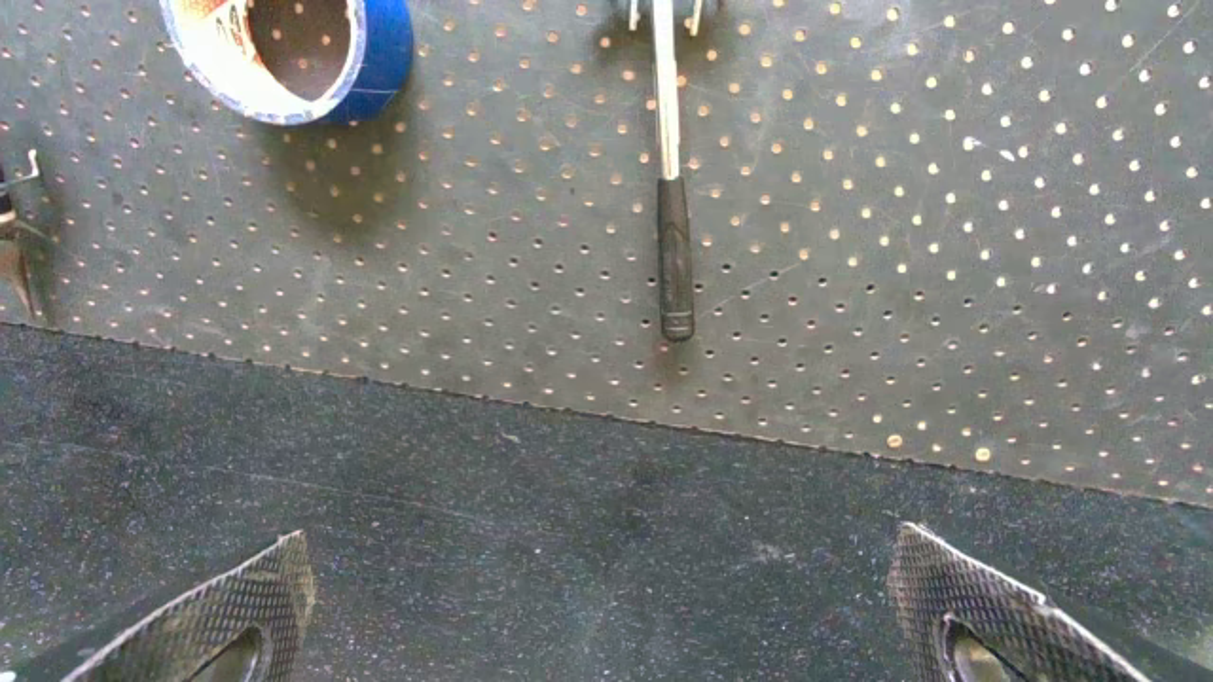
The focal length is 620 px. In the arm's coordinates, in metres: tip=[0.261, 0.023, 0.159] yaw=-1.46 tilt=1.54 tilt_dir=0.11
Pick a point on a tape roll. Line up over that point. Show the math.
Tape roll: pixel (300, 59)
Going straight down, the gripper lands: below the picture
Offset right in the picture ≈ -0.165 m
Offset up in the picture ≈ 0.276 m
Picture right, in the arm's axes = (cos(yaw), sin(yaw)) = (cos(-1.46), sin(-1.46)) = (0.111, -0.994)
Picture up, in the arm's axes = (-sin(yaw), cos(yaw)) = (0.994, 0.111)
Move = offset right × picture right + offset up × picture up = -0.165 × (0.111, -0.994) + 0.276 × (0.994, 0.111) = (0.256, 0.195) m
New position = tip + move = (0.261, 0.023) + (0.256, 0.195) = (0.517, 0.218) m
Distance to move = √(0.256² + 0.195²) = 0.322 m
Lined up before moving (within 0.02 m)? 0.322 ≥ 0.02, so no
